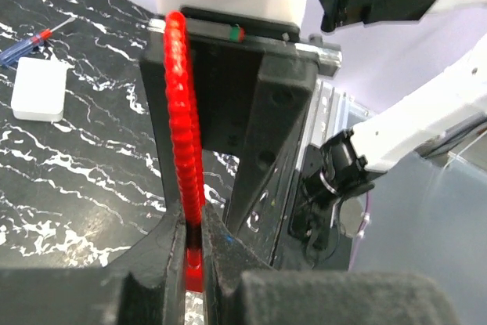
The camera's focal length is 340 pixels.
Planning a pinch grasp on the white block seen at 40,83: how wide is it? Close to 2.8 in.
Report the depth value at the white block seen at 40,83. Roughly 20.1 in.
